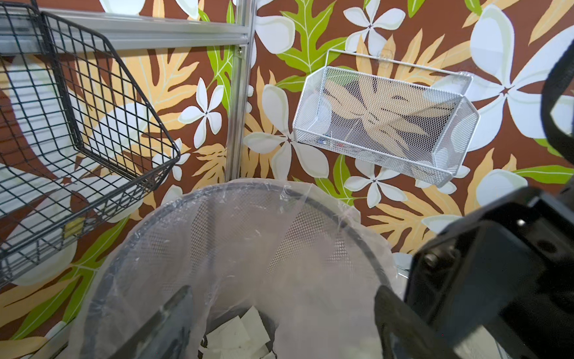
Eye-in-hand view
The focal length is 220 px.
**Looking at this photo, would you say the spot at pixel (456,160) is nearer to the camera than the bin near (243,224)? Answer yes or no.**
No.

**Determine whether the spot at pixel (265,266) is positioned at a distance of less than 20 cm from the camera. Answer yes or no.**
No.

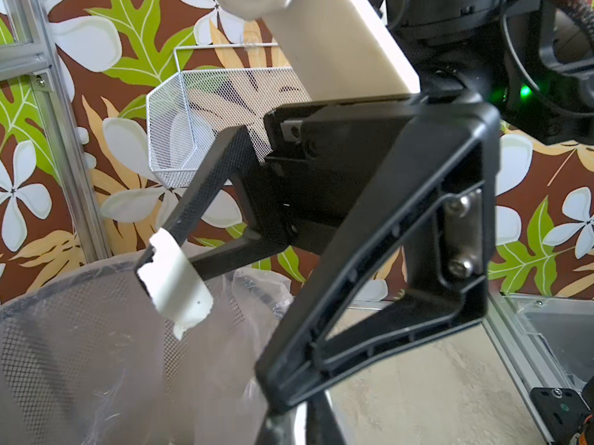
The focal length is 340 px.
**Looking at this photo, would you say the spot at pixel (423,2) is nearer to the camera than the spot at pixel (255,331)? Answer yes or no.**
Yes.

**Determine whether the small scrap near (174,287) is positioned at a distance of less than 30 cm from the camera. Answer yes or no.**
Yes.

